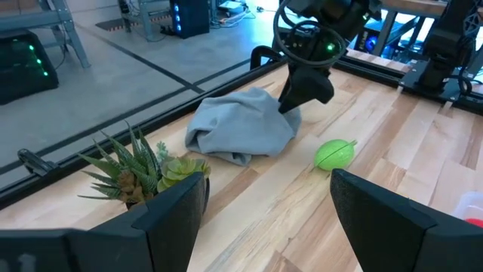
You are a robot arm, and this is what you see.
Tallying items from right to left across the image, does the potted plant near (143, 173) get tallied before the green fruit near (334, 155)? -> no
Should a person facing the camera turn right to look at the green fruit near (334, 155)? -> no
